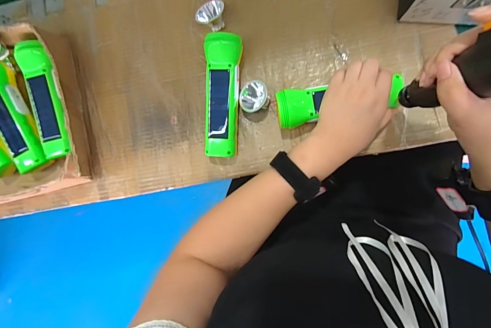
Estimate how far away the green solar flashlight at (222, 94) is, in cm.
40.3
